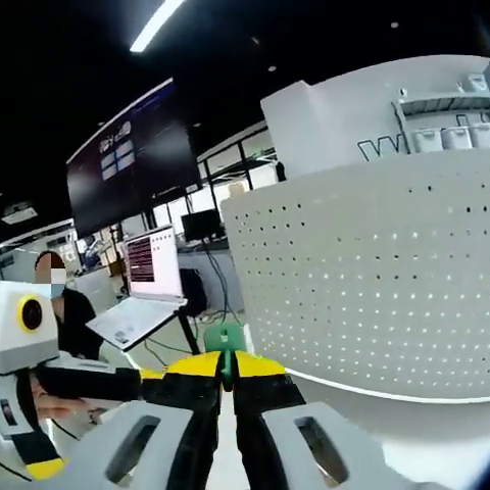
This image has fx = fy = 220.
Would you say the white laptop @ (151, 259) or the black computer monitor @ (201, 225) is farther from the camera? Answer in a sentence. Seen from the camera, of the white laptop @ (151, 259) and the black computer monitor @ (201, 225) the further one is the black computer monitor.
